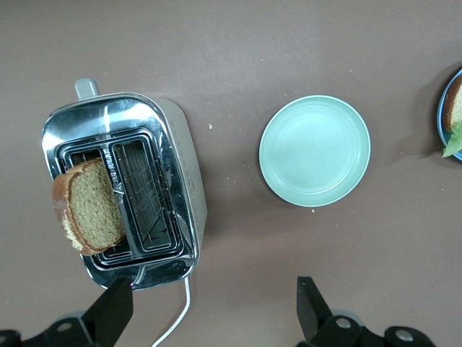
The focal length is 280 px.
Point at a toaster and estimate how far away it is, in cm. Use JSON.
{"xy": [138, 133], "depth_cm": 32.0}
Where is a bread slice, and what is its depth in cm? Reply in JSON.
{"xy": [87, 211], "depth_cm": 31.3}
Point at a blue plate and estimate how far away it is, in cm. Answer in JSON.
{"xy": [315, 144], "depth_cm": 51.0}
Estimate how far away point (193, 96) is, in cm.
48.9
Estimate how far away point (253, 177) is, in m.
0.526
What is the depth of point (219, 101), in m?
0.493
